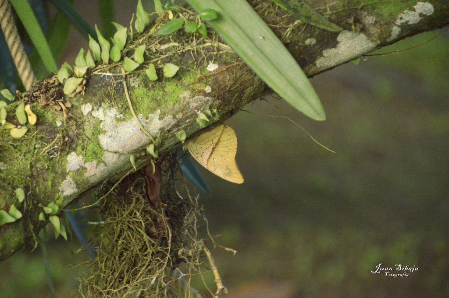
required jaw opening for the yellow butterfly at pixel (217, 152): 0.05 m.
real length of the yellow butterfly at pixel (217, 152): 0.07 m.
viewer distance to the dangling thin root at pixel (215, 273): 0.61 m.
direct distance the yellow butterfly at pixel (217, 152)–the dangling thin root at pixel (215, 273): 0.13 m.
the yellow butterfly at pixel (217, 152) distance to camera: 0.60 m.
